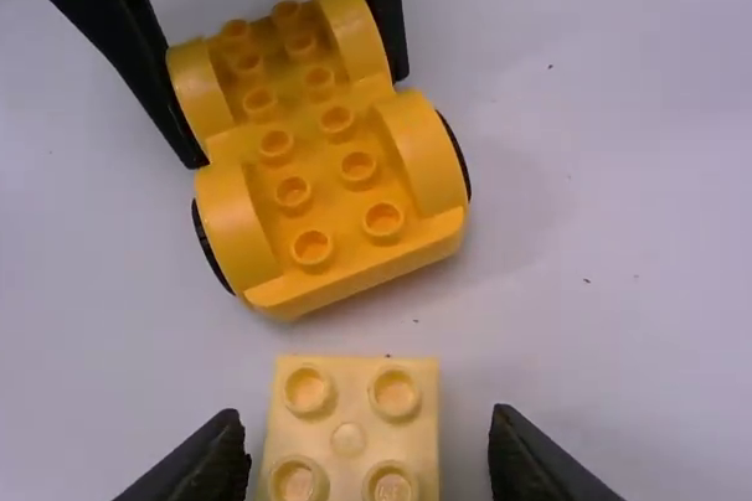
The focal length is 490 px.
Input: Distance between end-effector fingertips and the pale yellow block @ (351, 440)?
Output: 8 millimeters
